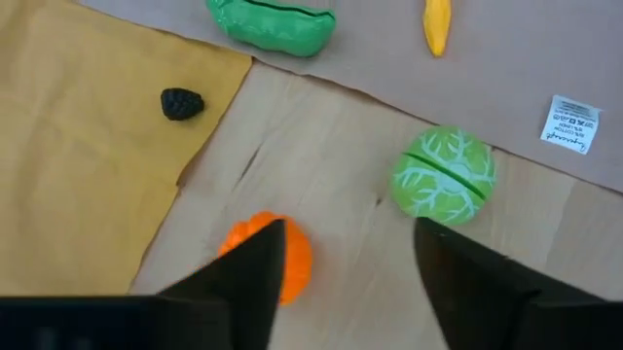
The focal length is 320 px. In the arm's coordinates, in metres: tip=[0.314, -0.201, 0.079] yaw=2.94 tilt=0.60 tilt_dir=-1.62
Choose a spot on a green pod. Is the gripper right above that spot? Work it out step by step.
Green pod: at (271, 22)
Where the gripper would land: (346, 243)
Error right in the picture ≈ -0.044 m
Error up in the picture ≈ 0.137 m
Picture right, in the arm's axes = (cos(yaw), sin(yaw)) = (cos(2.94), sin(2.94)) = (-0.980, 0.200)
Picture up, in the arm's axes = (-sin(yaw), cos(yaw)) = (-0.200, -0.980)
Move = error right × picture right + error up × picture up = -0.044 × (-0.980, 0.200) + 0.137 × (-0.200, -0.980) = (0.016, -0.143) m
Target = tip + move = (0.314, -0.201) + (0.016, -0.143) = (0.330, -0.344) m
Length of the move = √(0.016² + (-0.143)²) = 0.144 m
Lined up (within 0.02 m)? 0.144 ≥ 0.02, so no
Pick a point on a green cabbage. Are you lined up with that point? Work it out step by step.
Green cabbage: at (445, 177)
Where the gripper would land: (346, 243)
Error right in the picture ≈ 0.047 m
Error up in the picture ≈ 0.028 m
Picture right, in the arm's axes = (cos(yaw), sin(yaw)) = (cos(2.94), sin(2.94)) = (-0.980, 0.200)
Picture up, in the arm's axes = (-sin(yaw), cos(yaw)) = (-0.200, -0.980)
Move = error right × picture right + error up × picture up = 0.047 × (-0.980, 0.200) + 0.028 × (-0.200, -0.980) = (-0.052, -0.018) m
Target = tip + move = (0.314, -0.201) + (-0.052, -0.018) = (0.262, -0.219) m
Length of the move = √((-0.052)² + (-0.018)²) = 0.055 m
Lined up (within 0.02 m)? 0.055 ≥ 0.02, so no
